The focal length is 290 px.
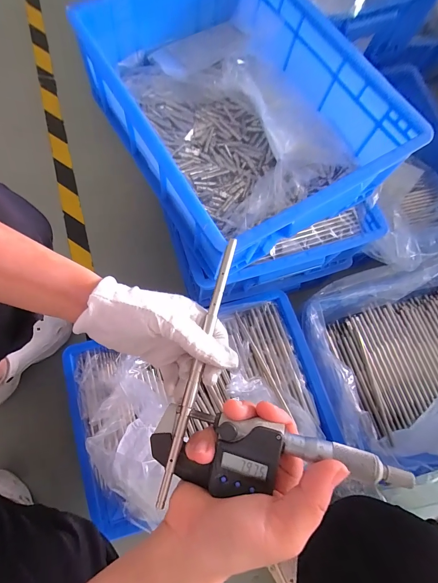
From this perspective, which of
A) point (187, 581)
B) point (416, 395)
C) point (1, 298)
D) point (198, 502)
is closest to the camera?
point (187, 581)

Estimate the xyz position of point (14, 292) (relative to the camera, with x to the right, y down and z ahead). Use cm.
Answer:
(-16.9, 0.3, 21.9)

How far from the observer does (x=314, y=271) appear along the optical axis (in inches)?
21.81

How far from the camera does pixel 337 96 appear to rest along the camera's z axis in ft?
1.54

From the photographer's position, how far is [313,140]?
45.8 cm

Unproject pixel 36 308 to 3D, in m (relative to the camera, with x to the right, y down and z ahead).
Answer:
(-0.157, 0.016, 0.229)

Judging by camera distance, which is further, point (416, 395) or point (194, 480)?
point (416, 395)

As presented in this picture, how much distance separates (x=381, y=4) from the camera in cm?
61.9

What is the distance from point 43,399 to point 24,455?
0.416 feet

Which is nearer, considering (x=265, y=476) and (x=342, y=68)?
(x=265, y=476)

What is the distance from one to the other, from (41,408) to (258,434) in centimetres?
62.3

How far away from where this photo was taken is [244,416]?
19.5 cm

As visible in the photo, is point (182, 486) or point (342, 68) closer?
point (182, 486)

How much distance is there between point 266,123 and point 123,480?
527 millimetres

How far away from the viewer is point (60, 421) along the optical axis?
0.60m

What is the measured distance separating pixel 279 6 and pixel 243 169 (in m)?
0.23

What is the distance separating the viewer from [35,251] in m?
0.22

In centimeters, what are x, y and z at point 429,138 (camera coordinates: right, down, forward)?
(23.8, -17.1, 39.8)

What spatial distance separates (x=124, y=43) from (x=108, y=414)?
0.59 meters

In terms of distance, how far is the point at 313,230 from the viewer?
0.49m

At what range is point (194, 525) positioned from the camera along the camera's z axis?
163 millimetres

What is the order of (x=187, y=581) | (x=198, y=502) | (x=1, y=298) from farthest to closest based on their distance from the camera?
(x=1, y=298)
(x=198, y=502)
(x=187, y=581)

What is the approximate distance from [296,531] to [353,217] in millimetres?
452
